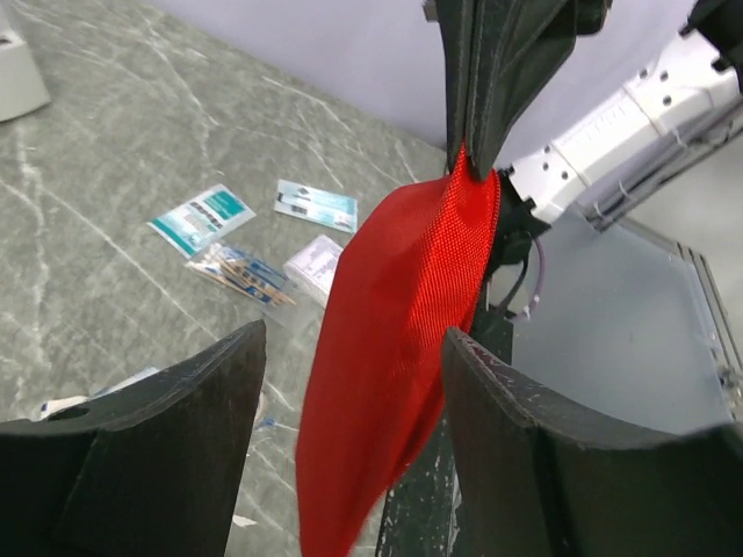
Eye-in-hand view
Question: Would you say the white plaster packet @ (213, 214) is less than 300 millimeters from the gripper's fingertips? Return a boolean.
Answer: False

